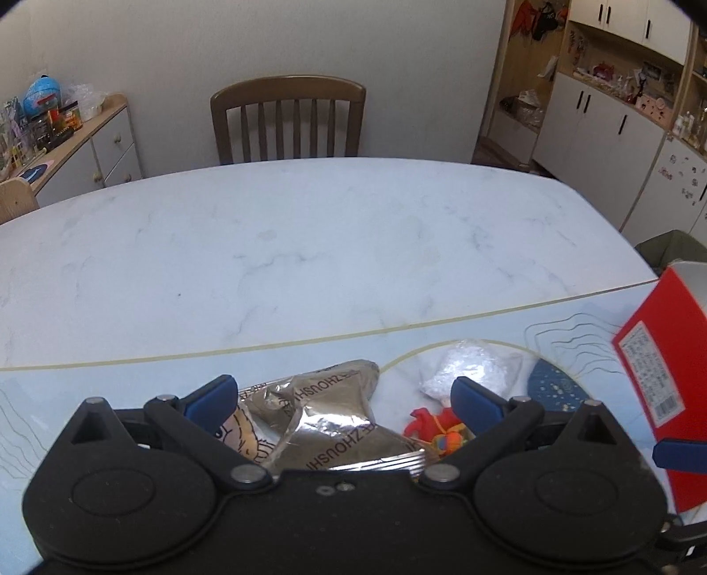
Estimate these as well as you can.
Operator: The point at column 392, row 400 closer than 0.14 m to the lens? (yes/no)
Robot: no
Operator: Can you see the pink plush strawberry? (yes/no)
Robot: no
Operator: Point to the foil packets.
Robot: column 326, row 420
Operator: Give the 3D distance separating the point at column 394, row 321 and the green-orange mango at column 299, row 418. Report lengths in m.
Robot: no green-orange mango in this image
